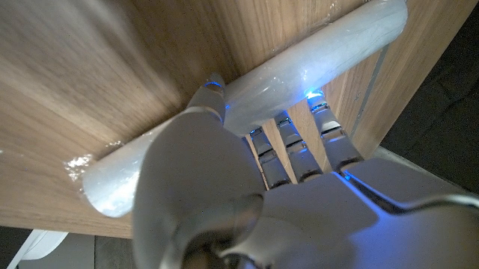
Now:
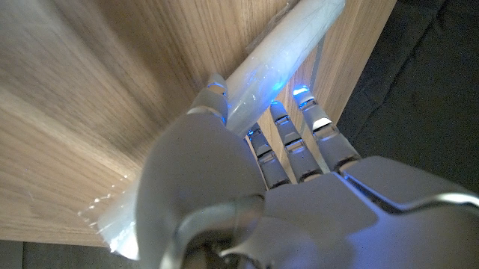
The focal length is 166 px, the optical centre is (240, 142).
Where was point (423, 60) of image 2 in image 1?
out of view
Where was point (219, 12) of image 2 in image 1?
[278, 7]
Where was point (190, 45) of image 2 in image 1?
[244, 49]
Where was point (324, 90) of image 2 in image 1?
[387, 83]
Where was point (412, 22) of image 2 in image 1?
out of view
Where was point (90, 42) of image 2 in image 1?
[151, 58]
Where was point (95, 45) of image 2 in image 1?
[155, 61]
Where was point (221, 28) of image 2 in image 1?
[278, 26]
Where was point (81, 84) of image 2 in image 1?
[142, 99]
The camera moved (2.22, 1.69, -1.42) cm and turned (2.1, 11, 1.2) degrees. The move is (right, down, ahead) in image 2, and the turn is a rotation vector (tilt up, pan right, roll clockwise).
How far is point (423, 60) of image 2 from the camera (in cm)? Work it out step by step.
Same point in image 1: out of view, so can't triangulate
Depth: about 46.5 cm
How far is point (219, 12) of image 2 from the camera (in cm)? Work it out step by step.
Same point in image 1: (278, 7)
Lens distortion: small, but non-square pixels can throw off triangulation
Depth: about 15.7 cm
